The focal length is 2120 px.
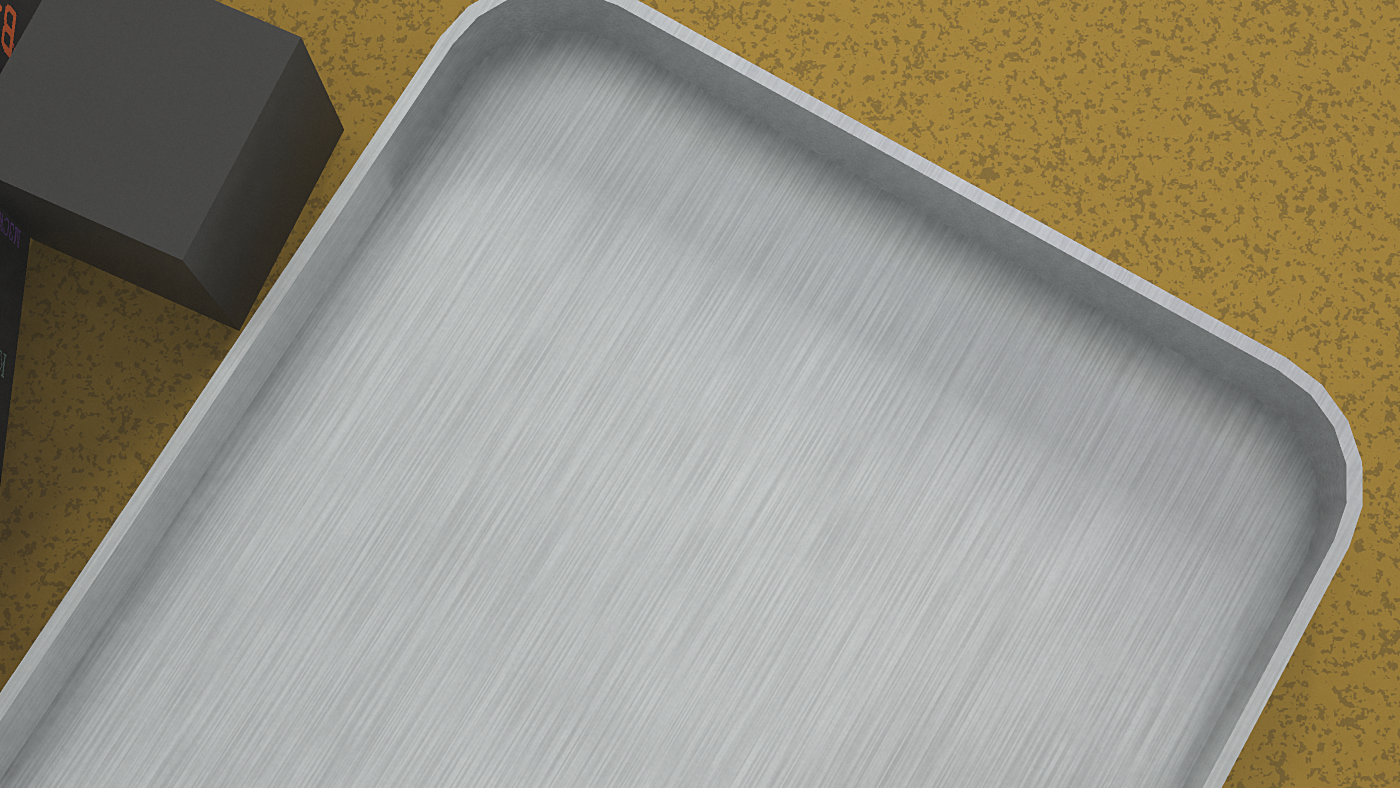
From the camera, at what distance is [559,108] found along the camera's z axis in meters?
0.42

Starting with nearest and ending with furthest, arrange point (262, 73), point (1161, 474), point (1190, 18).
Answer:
point (262, 73), point (1161, 474), point (1190, 18)

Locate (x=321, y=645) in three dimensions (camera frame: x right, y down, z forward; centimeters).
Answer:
(-7.0, 4.7, 39.4)

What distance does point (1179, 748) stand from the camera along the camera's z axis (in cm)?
38.9

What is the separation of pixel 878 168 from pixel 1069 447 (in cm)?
6.4

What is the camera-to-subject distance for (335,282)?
0.41m

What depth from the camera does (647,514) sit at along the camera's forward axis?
0.40m

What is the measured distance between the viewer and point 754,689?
392 mm

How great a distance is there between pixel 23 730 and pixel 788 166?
0.586 ft

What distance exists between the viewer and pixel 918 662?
39.3cm

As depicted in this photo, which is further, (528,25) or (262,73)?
(528,25)

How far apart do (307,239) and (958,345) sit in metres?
0.12

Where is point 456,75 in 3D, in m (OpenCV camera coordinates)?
(-0.048, -0.062, 0.415)

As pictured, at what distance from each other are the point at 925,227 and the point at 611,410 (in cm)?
7.1

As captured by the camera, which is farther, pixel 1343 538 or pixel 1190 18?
pixel 1190 18

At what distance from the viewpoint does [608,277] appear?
41.1 cm

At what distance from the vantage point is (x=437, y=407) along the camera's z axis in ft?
1.33

